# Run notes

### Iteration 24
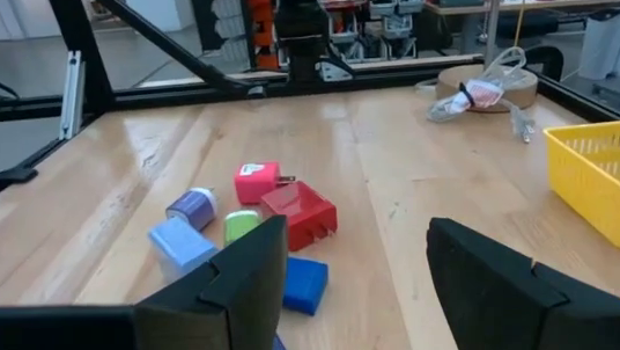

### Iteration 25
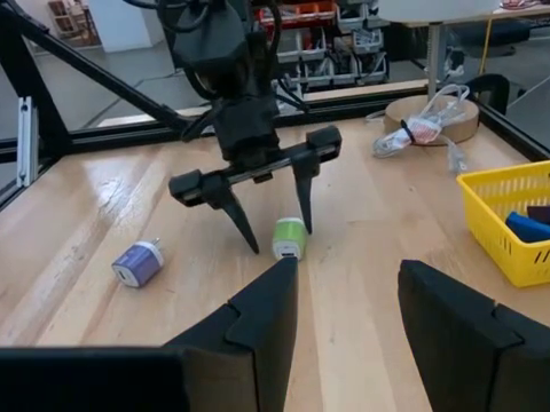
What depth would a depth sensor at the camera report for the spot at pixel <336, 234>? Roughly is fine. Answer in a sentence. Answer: I'd say 396 millimetres.
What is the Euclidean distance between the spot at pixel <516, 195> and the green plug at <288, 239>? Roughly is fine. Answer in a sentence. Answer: The distance is about 234 millimetres.
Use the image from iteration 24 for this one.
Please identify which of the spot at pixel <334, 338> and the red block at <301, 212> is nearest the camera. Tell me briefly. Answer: The spot at pixel <334, 338>, by the look of it.
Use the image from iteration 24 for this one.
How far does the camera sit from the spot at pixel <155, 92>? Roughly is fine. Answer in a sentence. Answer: The depth is 684 millimetres.
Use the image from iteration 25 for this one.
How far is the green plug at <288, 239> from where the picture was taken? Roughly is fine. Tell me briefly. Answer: About 359 millimetres from the camera.
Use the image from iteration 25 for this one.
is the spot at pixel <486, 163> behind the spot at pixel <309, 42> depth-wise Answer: No
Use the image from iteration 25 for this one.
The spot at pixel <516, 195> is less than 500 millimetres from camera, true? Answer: Yes
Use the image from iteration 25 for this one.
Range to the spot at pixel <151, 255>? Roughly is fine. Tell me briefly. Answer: 377 millimetres.
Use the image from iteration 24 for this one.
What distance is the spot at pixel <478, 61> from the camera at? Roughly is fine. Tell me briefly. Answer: Looks like 683 millimetres.
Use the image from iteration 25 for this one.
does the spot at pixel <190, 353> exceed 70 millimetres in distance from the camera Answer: No
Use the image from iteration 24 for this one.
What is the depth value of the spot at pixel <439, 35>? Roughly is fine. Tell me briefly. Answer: Estimated at 2277 millimetres.
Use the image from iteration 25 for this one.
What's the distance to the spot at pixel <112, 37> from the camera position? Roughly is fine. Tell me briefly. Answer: 4975 millimetres from the camera.
